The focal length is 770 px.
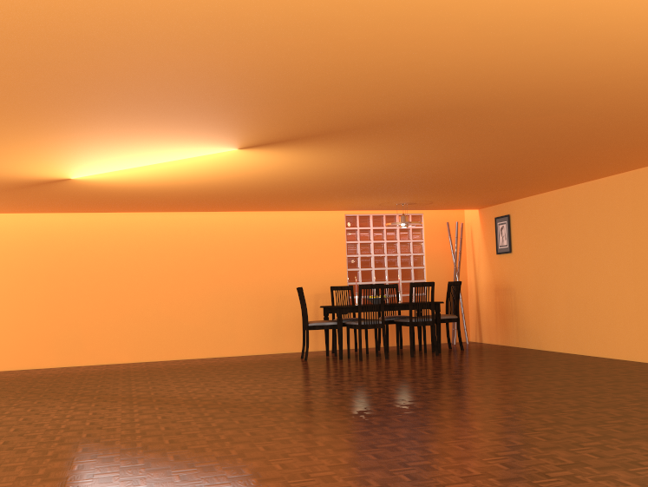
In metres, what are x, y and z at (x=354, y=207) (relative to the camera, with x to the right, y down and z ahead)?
(0.36, -0.43, 9.01)

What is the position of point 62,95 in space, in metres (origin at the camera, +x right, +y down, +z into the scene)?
(-1.24, -0.70, 3.72)

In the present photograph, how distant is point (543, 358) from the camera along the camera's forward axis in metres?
7.39

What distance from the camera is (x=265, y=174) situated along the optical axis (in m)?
6.31

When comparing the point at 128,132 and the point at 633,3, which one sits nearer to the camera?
the point at 633,3

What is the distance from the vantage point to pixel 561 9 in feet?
8.98

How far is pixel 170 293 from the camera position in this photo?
9.23 m

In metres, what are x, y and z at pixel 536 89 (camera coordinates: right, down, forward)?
(1.07, -0.78, 3.85)

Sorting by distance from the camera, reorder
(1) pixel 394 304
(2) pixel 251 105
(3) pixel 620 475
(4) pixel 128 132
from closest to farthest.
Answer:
(3) pixel 620 475, (2) pixel 251 105, (4) pixel 128 132, (1) pixel 394 304

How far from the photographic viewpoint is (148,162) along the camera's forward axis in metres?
5.61

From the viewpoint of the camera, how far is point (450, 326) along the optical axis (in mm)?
10084

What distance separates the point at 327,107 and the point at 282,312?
5.69m

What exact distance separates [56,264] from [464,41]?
6982mm

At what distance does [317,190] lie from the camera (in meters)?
7.44

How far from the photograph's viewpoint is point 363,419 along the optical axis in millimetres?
4376

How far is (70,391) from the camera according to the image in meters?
6.41

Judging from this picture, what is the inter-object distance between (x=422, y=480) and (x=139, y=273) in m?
6.75

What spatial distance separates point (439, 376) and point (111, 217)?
4646 mm

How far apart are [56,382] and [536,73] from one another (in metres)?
5.46

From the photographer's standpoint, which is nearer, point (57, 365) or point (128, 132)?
point (128, 132)

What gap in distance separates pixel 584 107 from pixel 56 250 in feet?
21.5

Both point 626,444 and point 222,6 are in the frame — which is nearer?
point 222,6

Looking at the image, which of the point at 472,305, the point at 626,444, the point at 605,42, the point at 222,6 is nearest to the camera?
the point at 222,6
